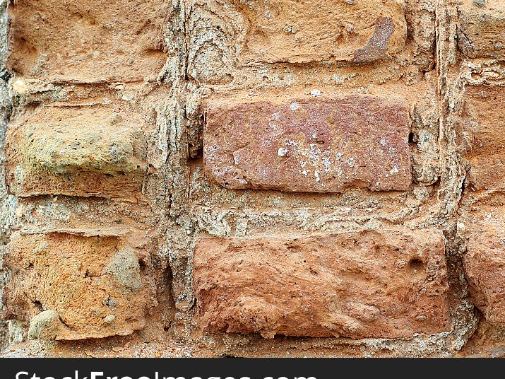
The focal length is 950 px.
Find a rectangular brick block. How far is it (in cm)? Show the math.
Pixel: (325, 285)
Edge pixels: (195, 285), (446, 283)
Size in the image = sqrt((446 - 195)^2 + (285 - 283)^2) = 251 px
True size ≈ 20.5 cm
Distance from the camera = focal length * true size / size in the image = 950 * 20.5 / 251 = 77.6 cm
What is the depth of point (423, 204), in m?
0.796
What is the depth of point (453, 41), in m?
0.800
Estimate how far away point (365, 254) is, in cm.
78.0
